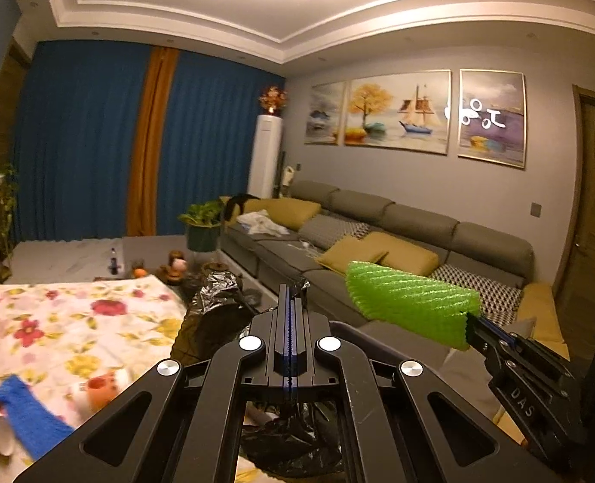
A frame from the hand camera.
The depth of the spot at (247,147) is 3253 mm.
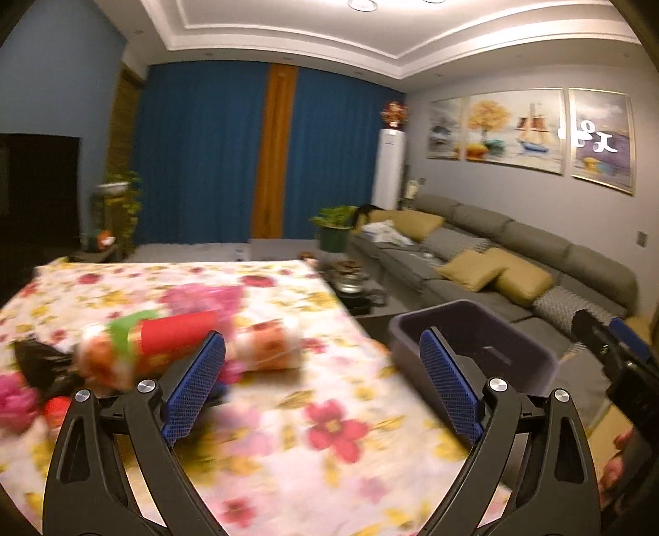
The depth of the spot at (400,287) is 1922 mm.
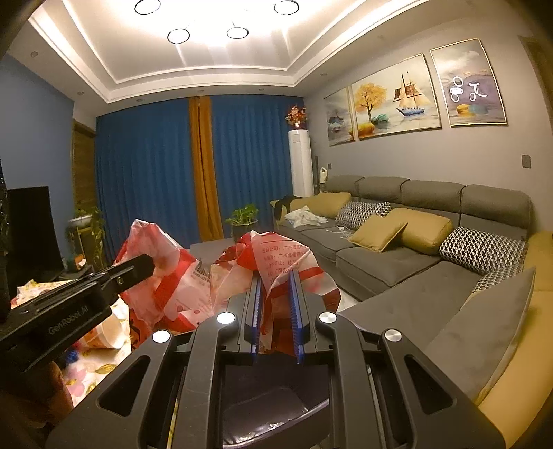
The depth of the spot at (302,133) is 3059 mm.
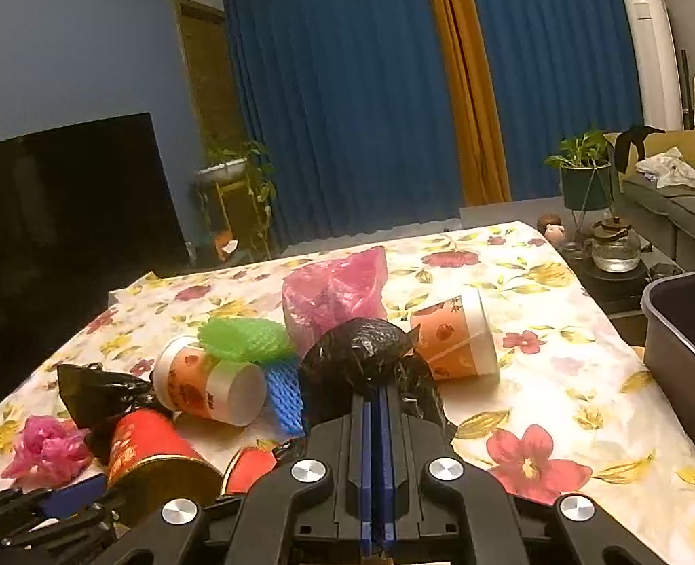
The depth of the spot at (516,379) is 293 mm.
